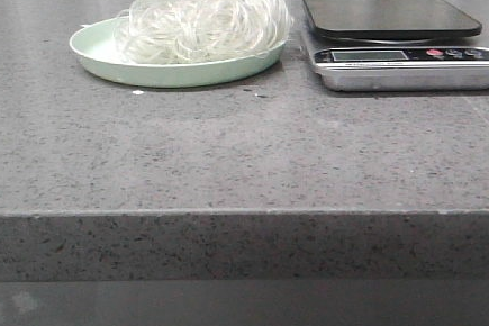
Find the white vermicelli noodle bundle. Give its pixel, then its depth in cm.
(216, 6), 41.4 cm
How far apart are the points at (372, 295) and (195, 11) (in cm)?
23.9
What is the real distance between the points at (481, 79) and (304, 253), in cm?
20.3
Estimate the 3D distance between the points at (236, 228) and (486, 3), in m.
0.808
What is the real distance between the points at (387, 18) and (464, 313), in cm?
66.6
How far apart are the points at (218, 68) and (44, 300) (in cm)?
19.3
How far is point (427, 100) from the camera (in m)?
0.395
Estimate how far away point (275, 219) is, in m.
0.261
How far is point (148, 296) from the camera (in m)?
0.299
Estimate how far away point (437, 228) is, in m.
0.263
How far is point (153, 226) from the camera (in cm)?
26.1
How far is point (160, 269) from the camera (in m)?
0.270
